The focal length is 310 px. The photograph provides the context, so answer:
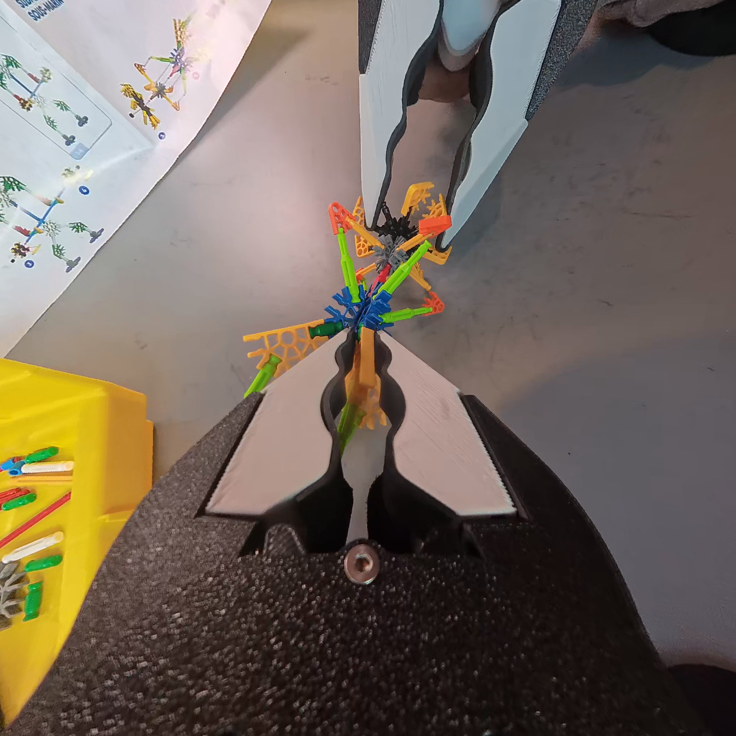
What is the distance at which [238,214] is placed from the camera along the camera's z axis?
0.244m

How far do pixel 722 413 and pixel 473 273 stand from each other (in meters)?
0.141

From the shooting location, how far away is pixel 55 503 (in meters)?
0.188

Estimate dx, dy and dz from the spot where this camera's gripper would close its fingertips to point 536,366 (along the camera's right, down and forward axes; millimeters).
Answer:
(94, 14, 20)

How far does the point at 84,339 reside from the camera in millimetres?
233

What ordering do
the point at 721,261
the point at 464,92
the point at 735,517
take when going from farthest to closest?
the point at 464,92 → the point at 721,261 → the point at 735,517

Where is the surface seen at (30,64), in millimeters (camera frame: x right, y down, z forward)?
(-247, -222, 226)

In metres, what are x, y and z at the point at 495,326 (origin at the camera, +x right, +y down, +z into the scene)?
(0.075, -0.025, 0.183)

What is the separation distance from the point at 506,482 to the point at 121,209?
354mm

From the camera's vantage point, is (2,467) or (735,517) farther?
(2,467)

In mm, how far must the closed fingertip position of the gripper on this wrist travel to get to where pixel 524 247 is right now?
124

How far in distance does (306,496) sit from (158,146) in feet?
1.192

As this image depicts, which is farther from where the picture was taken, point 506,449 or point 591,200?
point 591,200

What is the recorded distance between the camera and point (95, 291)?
245 millimetres

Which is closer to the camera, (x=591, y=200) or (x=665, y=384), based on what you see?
(x=665, y=384)

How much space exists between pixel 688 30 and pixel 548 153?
4.80 inches

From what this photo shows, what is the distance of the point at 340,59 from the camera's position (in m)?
0.278

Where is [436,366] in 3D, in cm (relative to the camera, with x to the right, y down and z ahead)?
(4.0, -0.1, 18.2)

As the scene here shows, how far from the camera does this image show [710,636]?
0.128 meters

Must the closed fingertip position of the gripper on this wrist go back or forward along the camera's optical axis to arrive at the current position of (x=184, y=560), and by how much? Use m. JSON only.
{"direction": "back", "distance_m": 0.097}

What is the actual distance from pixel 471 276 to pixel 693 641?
19.7 cm

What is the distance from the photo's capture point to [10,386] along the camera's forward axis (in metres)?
0.134

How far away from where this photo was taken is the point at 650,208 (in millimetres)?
188

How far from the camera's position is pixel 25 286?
25.5cm

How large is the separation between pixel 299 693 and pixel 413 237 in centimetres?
17.0

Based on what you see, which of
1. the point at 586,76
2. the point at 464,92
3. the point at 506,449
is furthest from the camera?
the point at 586,76

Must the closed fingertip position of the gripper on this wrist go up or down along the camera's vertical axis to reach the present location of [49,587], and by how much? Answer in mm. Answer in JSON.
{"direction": "down", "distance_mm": 140}
